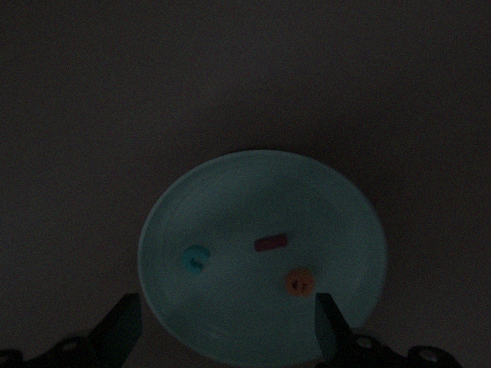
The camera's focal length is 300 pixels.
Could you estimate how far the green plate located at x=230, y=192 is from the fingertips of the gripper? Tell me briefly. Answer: Something like 0.093 m.
